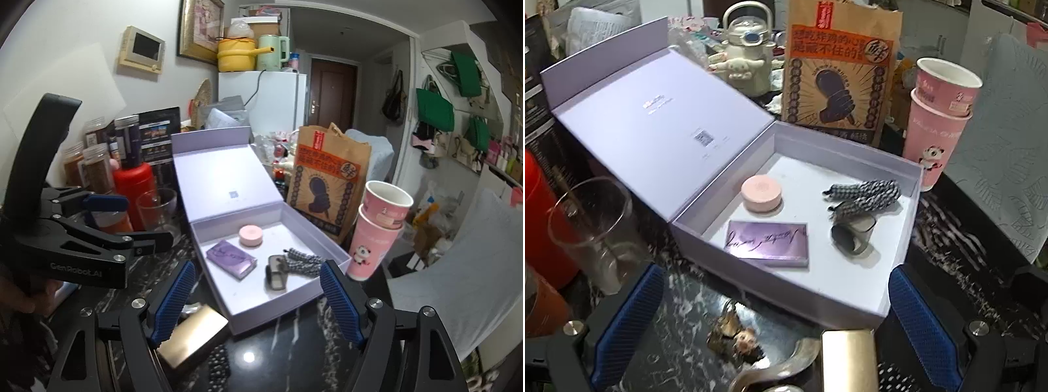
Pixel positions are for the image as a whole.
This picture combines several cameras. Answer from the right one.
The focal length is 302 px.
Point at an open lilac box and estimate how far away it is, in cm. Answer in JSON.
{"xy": [893, 241], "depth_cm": 33.8}
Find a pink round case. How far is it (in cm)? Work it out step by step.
Location: (761, 194)
Edges: (741, 196), (782, 193)
Apparent size = √((782 - 741)² + (196 - 193)²) = 41 px
Real size ≈ 4.9 cm
Depth = focal length · real size / apparent size = 302 · 4.9 / 41 = 36.1 cm
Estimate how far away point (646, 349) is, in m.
0.241
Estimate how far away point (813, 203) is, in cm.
38.7
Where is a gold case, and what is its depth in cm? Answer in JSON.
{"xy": [849, 386], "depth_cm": 18.9}
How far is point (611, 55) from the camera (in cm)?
34.8
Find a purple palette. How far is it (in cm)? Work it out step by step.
Location: (769, 244)
Edges: (724, 242), (808, 246)
Apparent size = √((808 - 724)² + (246 - 242)²) = 84 px
Real size ≈ 9.1 cm
Depth = focal length · real size / apparent size = 302 · 9.1 / 84 = 32.7 cm
